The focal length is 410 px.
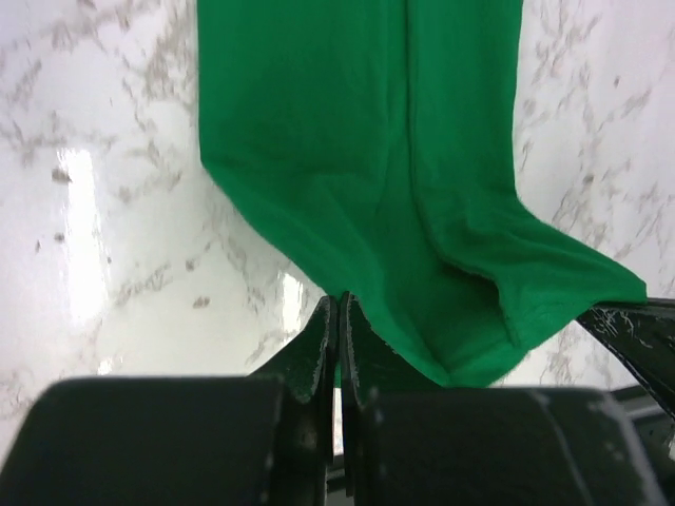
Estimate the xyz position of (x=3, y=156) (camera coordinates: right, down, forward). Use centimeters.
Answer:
(-17.4, -5.0, 20.9)

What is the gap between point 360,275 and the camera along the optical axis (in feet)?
0.828

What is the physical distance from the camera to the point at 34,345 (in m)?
0.234

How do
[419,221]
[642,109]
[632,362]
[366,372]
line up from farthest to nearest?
[642,109], [419,221], [632,362], [366,372]

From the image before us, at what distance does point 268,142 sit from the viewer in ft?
0.828

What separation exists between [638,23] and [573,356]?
1.003 ft

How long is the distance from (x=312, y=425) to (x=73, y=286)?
0.242 m

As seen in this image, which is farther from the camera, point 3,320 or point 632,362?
point 3,320

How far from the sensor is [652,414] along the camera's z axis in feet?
1.562

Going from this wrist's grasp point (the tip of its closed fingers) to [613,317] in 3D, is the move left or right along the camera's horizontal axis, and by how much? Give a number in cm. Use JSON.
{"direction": "right", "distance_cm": 13.9}

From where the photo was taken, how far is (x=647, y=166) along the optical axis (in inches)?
15.28

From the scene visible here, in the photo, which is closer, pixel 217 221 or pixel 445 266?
pixel 217 221

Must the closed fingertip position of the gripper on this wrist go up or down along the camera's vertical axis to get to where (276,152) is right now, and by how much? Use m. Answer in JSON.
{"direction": "up", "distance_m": 0.082}

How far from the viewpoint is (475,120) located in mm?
300

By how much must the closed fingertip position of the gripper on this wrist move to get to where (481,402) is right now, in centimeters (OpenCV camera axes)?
(1.3, -0.7, -11.6)

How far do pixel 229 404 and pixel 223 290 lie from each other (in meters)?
0.244

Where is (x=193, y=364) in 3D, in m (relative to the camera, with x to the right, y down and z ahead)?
(-0.099, 0.072, 0.271)

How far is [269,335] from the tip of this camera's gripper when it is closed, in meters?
0.151

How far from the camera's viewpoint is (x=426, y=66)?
27.6 centimetres

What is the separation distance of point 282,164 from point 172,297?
0.352ft

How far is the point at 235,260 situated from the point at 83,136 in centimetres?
10.8

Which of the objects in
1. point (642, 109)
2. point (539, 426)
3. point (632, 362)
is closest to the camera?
point (539, 426)

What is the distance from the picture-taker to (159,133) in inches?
9.15

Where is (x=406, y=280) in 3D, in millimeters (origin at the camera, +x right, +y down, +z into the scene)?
(46, 19, 298)

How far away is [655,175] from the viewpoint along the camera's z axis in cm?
39.6

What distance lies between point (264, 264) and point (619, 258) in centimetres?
35.1

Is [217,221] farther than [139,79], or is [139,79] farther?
[217,221]
